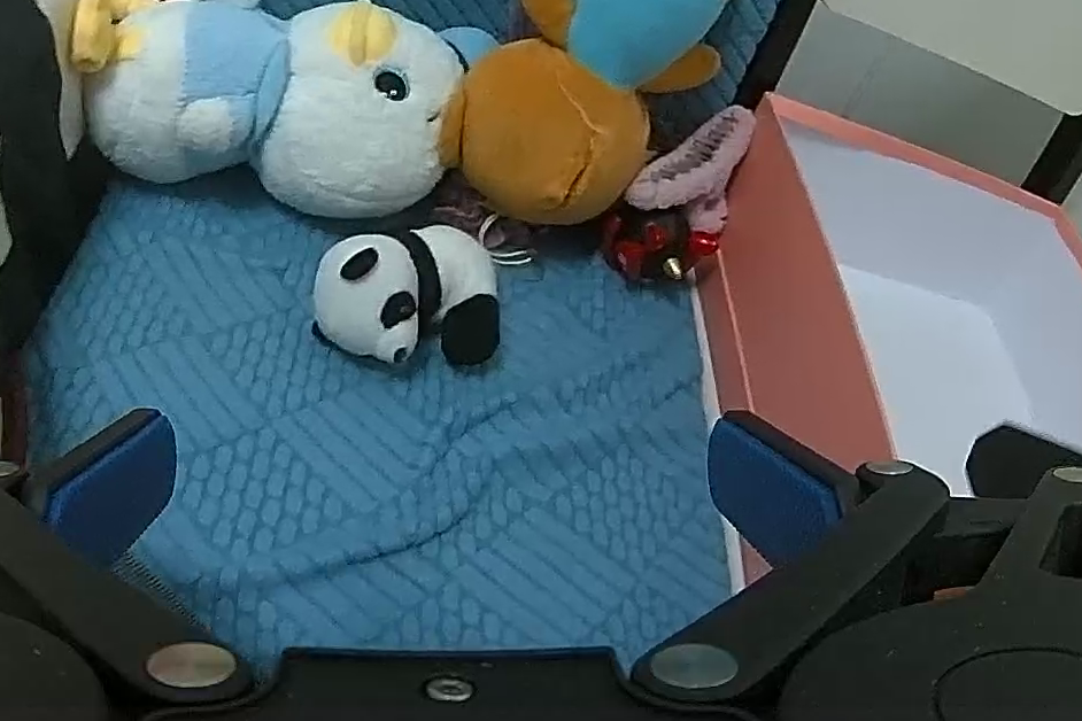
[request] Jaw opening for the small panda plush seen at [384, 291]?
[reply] Approximately 6.5 cm.
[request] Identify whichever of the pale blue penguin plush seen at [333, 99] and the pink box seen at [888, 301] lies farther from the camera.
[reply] The pink box lies farther out.
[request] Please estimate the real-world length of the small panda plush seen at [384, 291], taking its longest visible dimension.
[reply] 9.4 cm end to end.
